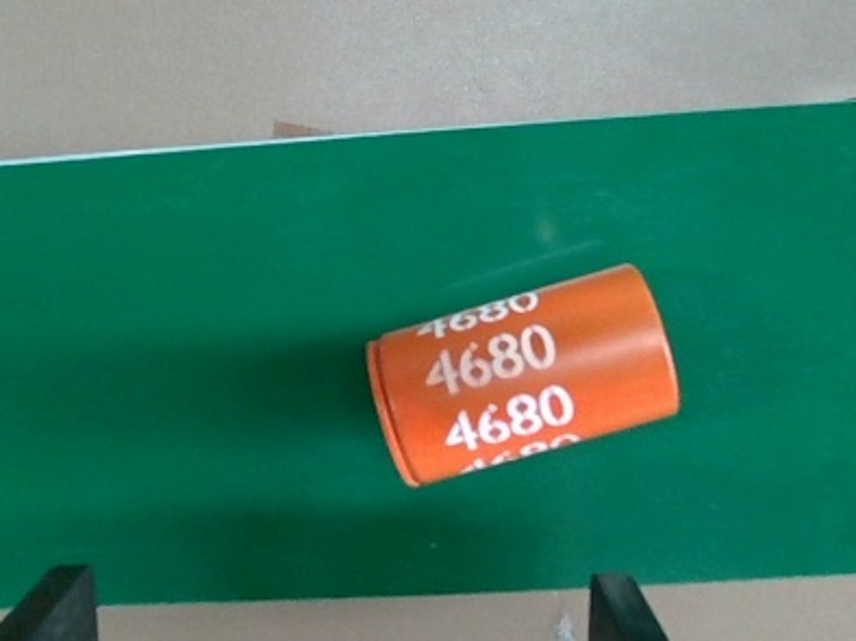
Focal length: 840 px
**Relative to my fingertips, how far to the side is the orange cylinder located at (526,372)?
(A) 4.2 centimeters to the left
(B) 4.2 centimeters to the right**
B

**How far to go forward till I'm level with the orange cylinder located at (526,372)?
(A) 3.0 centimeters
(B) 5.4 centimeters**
B

